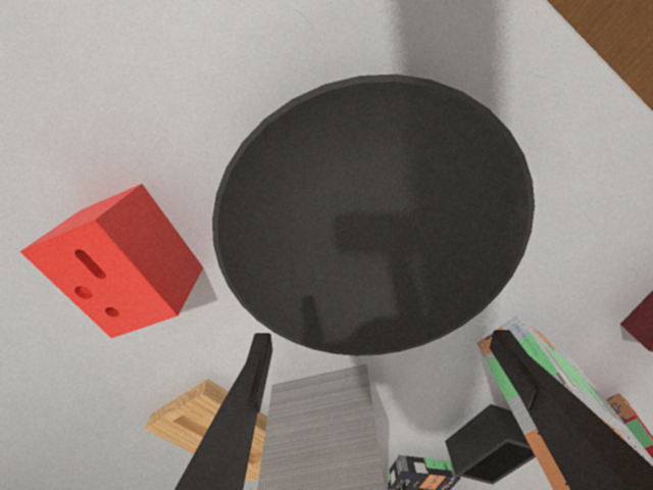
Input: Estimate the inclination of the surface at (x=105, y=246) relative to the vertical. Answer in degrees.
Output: 90°
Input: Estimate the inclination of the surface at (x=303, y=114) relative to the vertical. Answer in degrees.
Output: 34°
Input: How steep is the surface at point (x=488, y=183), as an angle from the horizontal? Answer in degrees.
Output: 48°
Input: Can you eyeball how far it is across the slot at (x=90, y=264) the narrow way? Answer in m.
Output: 0.007 metres
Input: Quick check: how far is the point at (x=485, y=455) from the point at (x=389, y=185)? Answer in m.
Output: 0.306 metres
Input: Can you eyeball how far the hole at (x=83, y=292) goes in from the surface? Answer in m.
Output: 0.004 metres
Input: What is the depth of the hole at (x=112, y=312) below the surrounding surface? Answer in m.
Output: 0.006 metres
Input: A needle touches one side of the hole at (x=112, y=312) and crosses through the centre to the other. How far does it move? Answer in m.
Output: 0.008 metres
